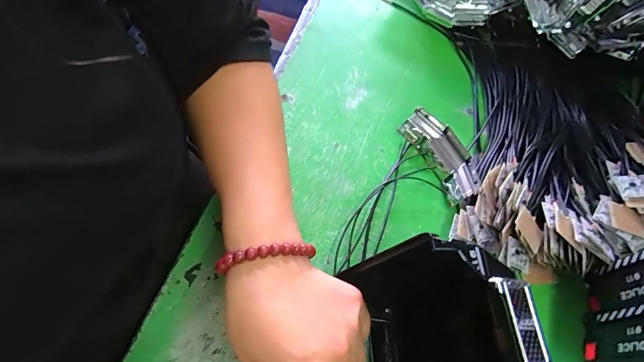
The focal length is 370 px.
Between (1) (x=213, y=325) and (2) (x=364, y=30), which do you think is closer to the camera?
(1) (x=213, y=325)

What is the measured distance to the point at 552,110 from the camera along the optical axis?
39.4 centimetres

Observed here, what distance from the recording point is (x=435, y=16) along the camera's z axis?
0.47 metres

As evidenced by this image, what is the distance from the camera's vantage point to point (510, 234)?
12.05 inches

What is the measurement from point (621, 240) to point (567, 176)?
71 mm

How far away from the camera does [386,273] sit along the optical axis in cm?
28.4

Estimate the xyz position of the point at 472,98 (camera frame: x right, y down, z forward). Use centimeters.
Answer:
(16.9, -9.2, 41.6)

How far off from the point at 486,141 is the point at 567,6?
0.508 feet

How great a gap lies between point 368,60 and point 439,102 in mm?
97

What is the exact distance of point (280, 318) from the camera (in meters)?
0.22

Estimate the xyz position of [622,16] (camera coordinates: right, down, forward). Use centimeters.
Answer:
(28.0, -15.3, 34.4)

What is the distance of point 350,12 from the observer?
472 mm

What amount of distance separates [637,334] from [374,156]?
0.24 metres

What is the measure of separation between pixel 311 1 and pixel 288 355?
0.45 m

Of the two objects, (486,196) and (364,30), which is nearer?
(486,196)

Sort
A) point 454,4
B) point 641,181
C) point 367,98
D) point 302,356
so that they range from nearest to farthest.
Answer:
point 302,356 < point 641,181 < point 367,98 < point 454,4

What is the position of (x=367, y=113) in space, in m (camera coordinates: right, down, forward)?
(0.049, -0.071, 0.401)

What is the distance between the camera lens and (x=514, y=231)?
0.30m

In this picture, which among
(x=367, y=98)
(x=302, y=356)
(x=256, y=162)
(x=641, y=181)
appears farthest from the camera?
(x=367, y=98)

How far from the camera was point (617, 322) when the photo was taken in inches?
10.24

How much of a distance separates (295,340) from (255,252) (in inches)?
2.28

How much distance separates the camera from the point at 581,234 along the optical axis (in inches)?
11.43

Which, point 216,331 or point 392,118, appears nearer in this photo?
point 216,331
